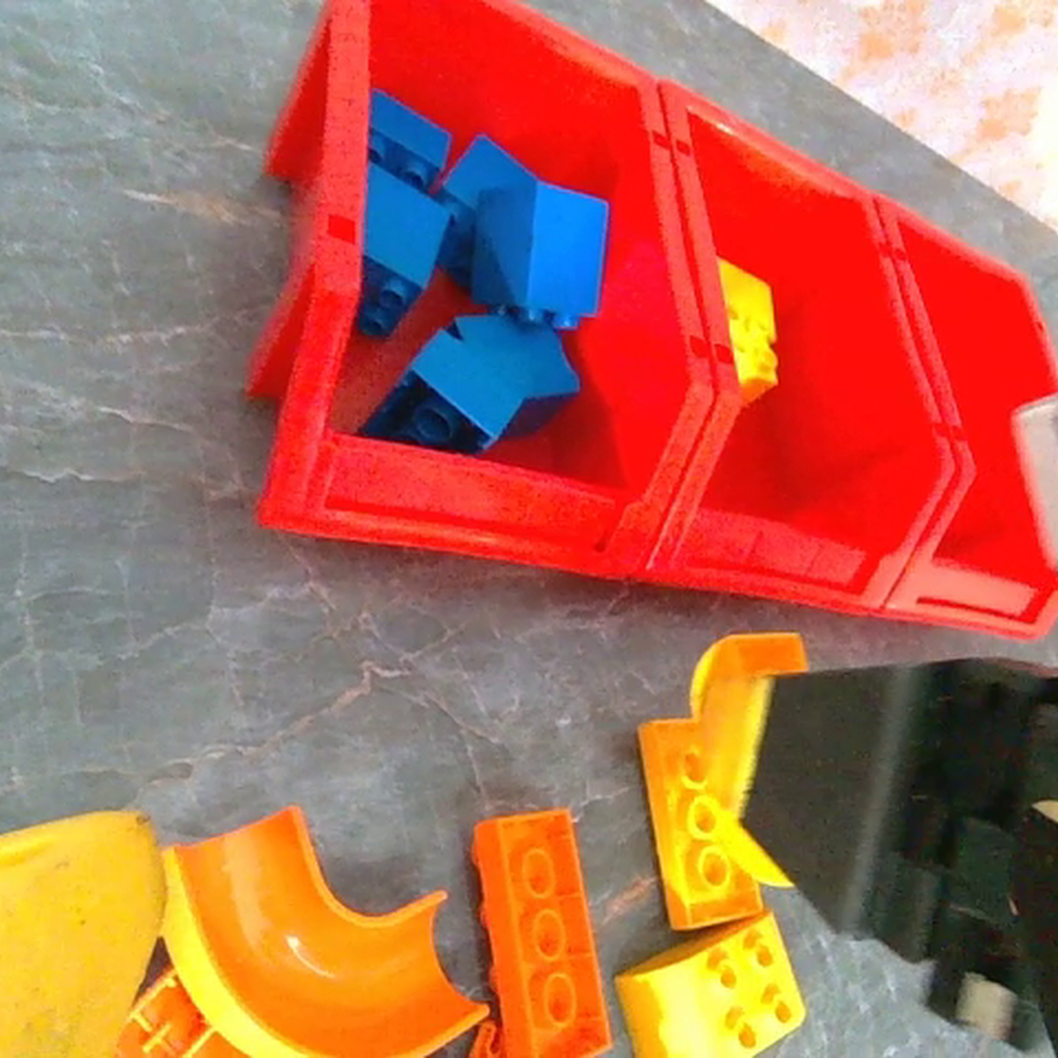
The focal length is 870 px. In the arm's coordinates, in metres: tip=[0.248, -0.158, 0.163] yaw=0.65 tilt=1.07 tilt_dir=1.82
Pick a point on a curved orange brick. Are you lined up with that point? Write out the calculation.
Curved orange brick: pixel (287, 970)
Spot straight below the gripper: (241, 923)
Gap right in the image: about 0.013 m
Gap up in the image: about -0.010 m
Image right, in the arm's axes = (cos(yaw), sin(yaw)) = (cos(0.65), sin(0.65)) = (0.796, 0.605)
Image up, in the arm's axes = (-sin(yaw), cos(yaw)) = (-0.605, 0.796)
Move = gap right * image right + gap up * image up = 0.013 * (0.796, 0.605) + (-0.010) * (-0.605, 0.796) = (0.016, 0.000) m
Target = tip + move = (0.248, -0.158) + (0.016, 0.000) = (0.264, -0.158) m
Length of the move = sqrt(0.016^2 + 0.000^2) = 0.016 m
Lined up (within 0.02 m)? 0.016 < 0.02, so yes
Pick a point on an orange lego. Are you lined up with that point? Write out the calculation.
Orange lego: pixel (547, 986)
Spot straight below the gripper: (241, 923)
Gap right in the image: about 0.082 m
Gap up in the image: about -0.012 m
Image right, in the arm's axes = (cos(yaw), sin(yaw)) = (cos(0.65), sin(0.65)) = (0.796, 0.605)
Image up, in the arm's axes = (-sin(yaw), cos(yaw)) = (-0.605, 0.796)
Move = gap right * image right + gap up * image up = 0.082 * (0.796, 0.605) + (-0.012) * (-0.605, 0.796) = (0.073, 0.040) m
Target = tip + move = (0.248, -0.158) + (0.073, 0.040) = (0.321, -0.118) m
Length of the move = sqrt(0.073^2 + 0.040^2) = 0.083 m
Lined up (within 0.02 m)? 0.083 >= 0.02, so no
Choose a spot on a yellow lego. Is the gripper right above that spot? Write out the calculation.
Yellow lego: pixel (719, 997)
Spot straight below the gripper: (241, 923)
Gap right in the image: about 0.138 m
Gap up in the image: about -0.015 m
Image right, in the arm's axes = (cos(yaw), sin(yaw)) = (cos(0.65), sin(0.65)) = (0.796, 0.605)
Image up, in the arm's axes = (-sin(yaw), cos(yaw)) = (-0.605, 0.796)
Move = gap right * image right + gap up * image up = 0.138 * (0.796, 0.605) + (-0.015) * (-0.605, 0.796) = (0.119, 0.072) m
Target = tip + move = (0.248, -0.158) + (0.119, 0.072) = (0.367, -0.086) m
Length of the move = sqrt(0.119^2 + 0.072^2) = 0.139 m
Lined up (within 0.02 m)? 0.139 >= 0.02, so no
